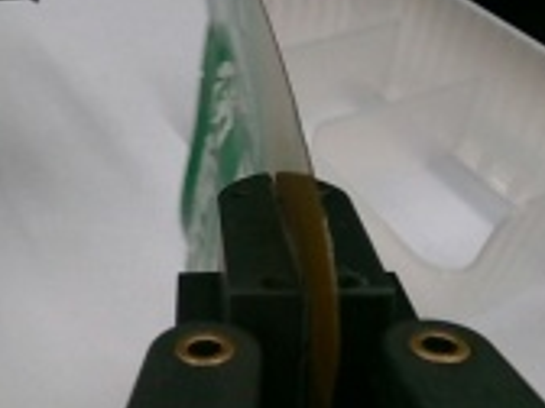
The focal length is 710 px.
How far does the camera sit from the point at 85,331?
33.8cm

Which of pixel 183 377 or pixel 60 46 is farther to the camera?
pixel 60 46

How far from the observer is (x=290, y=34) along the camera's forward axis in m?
0.475

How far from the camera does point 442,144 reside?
454 mm

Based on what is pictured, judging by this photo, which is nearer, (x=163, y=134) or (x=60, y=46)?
(x=163, y=134)

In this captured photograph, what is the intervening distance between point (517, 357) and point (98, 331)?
205 mm

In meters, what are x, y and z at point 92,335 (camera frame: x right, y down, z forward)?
(-0.087, 0.063, 0.337)

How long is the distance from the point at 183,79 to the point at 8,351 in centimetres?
24.8

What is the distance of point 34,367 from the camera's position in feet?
1.052

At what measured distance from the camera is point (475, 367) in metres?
0.069

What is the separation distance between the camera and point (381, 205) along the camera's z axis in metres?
0.427

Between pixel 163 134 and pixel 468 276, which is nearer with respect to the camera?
pixel 468 276

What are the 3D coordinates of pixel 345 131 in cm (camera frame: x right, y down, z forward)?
(3.9, -4.0, 38.7)

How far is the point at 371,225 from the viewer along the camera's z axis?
351mm

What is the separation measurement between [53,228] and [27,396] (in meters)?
0.104

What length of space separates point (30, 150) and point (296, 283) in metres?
0.382

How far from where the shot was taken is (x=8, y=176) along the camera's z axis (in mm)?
408

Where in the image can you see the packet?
[228, 98]
